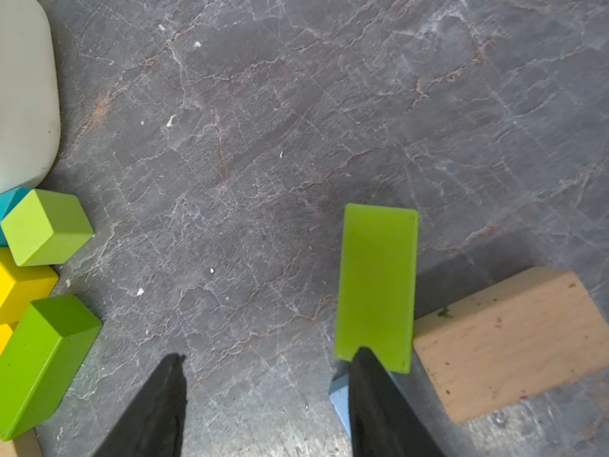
Suppose the tan wedge-like block at (516,344) stays put and the pale blue block at (337,399) gets nudged toward it. Seen from the camera, does the pale blue block at (337,399) slide right or left? right
Suppose the pale blue block at (337,399) is to be moved into the tan wedge-like block at (516,344)'s column of the photo. Is the needed shift toward the right? yes
